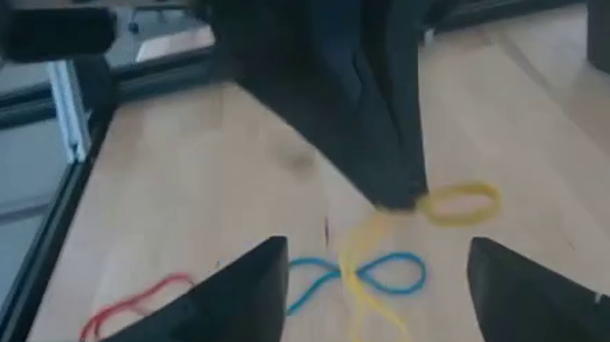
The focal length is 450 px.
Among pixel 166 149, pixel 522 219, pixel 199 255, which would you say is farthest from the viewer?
pixel 166 149

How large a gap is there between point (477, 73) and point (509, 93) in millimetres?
53

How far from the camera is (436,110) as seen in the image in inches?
17.62

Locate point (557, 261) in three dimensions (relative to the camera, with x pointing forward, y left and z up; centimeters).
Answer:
(28.6, -17.1, -6.2)

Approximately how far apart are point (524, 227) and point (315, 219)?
16.0 centimetres

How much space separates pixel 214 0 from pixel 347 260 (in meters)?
0.231

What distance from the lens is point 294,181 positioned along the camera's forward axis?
16.01 inches

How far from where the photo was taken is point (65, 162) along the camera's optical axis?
515 mm

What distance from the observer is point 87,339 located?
1.047ft

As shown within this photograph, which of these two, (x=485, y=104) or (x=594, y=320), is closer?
(x=594, y=320)

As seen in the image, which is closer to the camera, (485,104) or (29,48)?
(29,48)

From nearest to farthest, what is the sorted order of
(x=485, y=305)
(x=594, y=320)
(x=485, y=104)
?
(x=594, y=320)
(x=485, y=305)
(x=485, y=104)

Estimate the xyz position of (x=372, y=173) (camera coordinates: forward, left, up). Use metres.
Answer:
(0.144, -0.022, -0.001)

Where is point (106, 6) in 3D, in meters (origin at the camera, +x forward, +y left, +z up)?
(0.122, 0.052, 0.043)

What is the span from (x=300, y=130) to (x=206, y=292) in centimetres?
8.6

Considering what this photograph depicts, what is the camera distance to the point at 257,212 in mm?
385

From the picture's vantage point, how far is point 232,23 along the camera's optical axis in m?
0.136

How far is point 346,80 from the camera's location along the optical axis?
0.437ft

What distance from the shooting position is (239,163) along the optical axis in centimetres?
44.3

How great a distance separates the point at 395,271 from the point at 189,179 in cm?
22.6

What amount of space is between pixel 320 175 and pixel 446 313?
0.174 meters

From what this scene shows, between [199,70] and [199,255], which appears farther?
[199,70]

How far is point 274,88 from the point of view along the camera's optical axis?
14.9 cm
